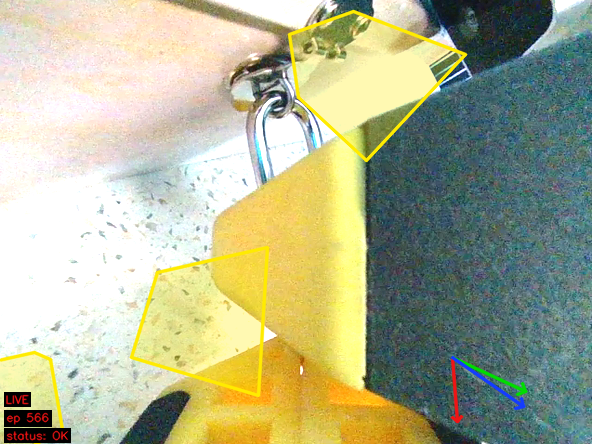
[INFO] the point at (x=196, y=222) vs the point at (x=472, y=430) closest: point at (x=472, y=430)
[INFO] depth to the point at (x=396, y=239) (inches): 1.8
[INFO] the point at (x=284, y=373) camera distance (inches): 2.8
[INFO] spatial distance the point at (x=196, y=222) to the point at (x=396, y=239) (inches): 3.6
